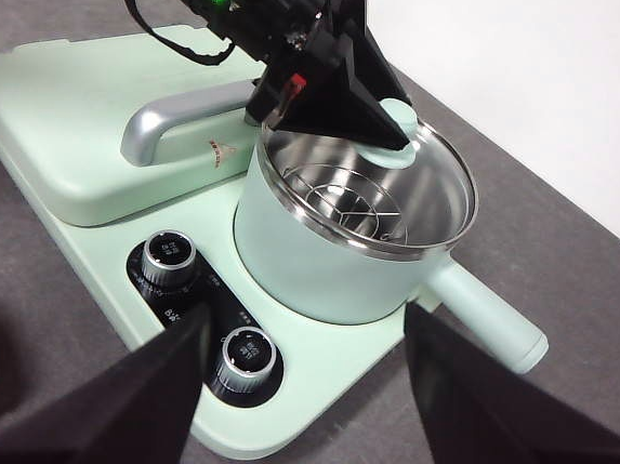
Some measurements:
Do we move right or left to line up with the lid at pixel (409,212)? Right, as far as I can tell.
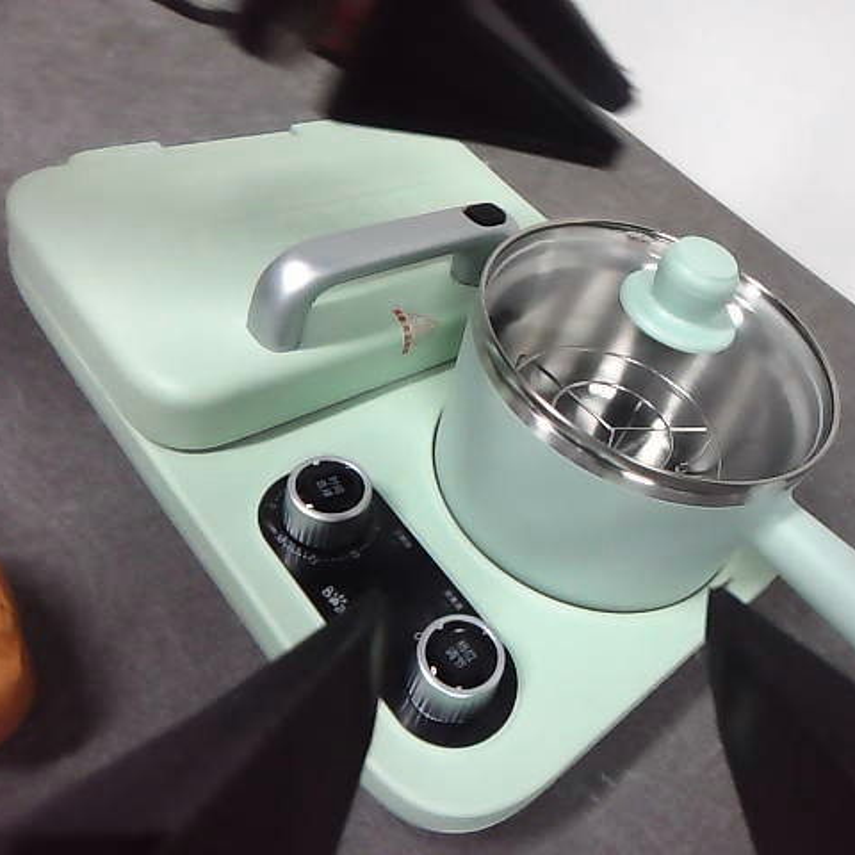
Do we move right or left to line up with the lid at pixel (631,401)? Right, as far as I can tell.
